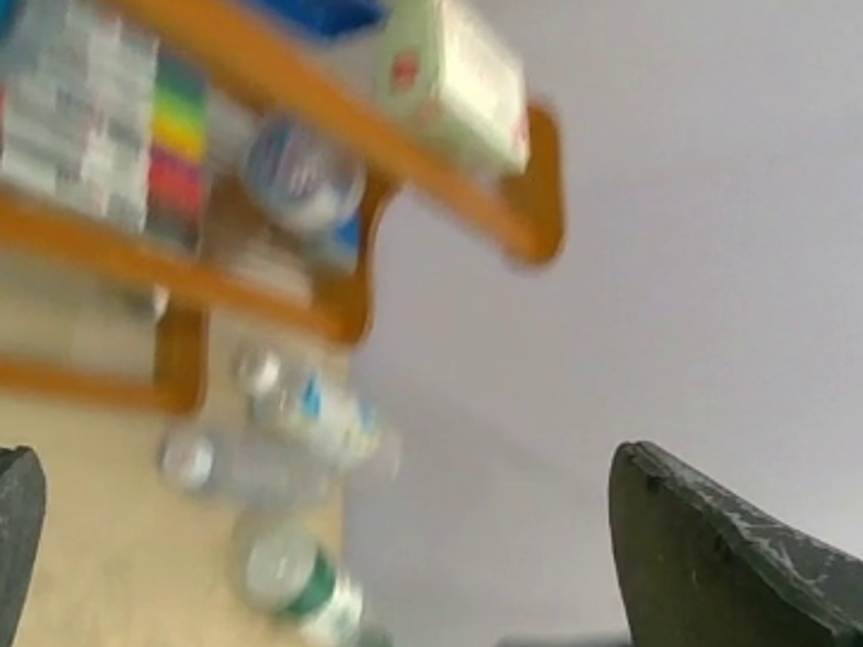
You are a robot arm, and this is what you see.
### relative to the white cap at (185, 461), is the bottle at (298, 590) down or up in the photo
Down

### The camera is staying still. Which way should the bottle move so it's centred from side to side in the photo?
Right

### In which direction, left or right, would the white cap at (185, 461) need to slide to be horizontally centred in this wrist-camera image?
Right

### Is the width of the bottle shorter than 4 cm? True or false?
False

